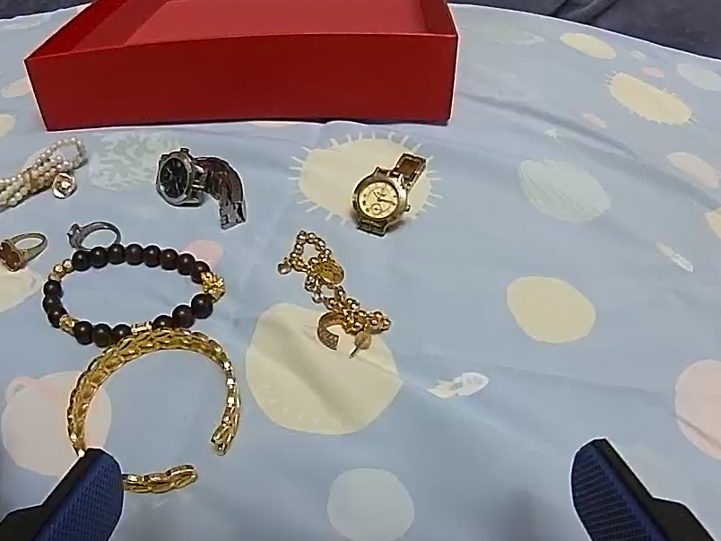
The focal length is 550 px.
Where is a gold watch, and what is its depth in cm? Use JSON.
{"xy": [378, 198], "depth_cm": 22.5}
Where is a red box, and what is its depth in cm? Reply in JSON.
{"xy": [269, 61], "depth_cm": 25.9}
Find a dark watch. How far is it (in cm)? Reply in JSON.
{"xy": [189, 178], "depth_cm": 23.2}
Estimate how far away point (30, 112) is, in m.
0.310
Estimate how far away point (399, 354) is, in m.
0.182
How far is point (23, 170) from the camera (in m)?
0.261
